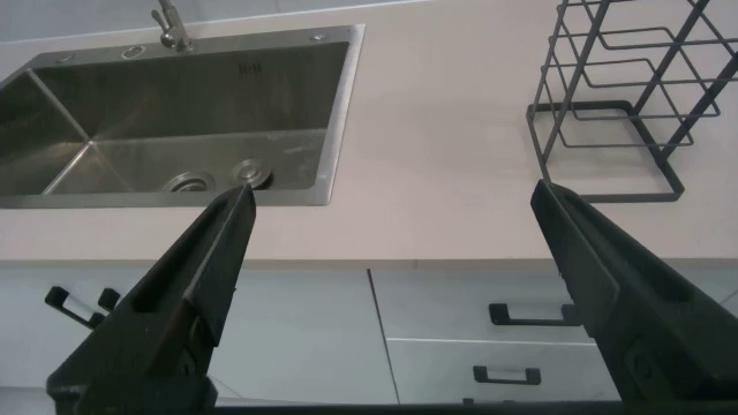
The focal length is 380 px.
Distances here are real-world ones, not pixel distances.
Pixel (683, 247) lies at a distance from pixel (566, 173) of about 0.107 m.
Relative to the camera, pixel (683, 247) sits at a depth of 0.287 m.
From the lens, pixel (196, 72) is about 0.645 m away.
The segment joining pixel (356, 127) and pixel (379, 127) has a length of 0.026 m.
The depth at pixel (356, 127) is 0.421 m.
